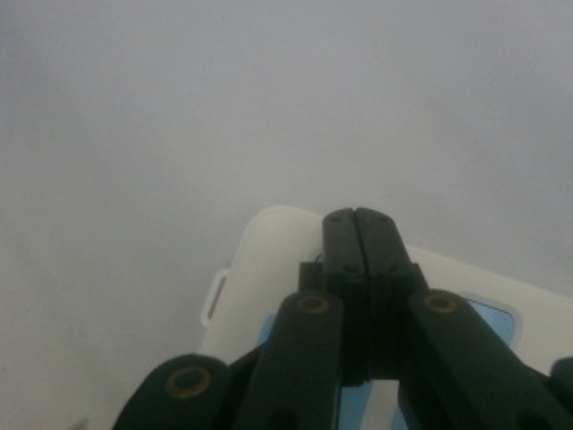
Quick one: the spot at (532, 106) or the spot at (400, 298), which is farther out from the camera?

spot at (532, 106)

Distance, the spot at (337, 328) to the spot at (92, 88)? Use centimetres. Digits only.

14.8

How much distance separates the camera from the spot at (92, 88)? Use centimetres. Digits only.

16.3

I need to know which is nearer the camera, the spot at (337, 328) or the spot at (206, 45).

spot at (337, 328)

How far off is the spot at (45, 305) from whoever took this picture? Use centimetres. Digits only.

15.0

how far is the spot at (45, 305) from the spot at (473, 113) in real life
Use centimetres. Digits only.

17.8

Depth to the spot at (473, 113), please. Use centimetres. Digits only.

14.9

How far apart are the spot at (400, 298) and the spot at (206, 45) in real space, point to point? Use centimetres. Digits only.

13.3

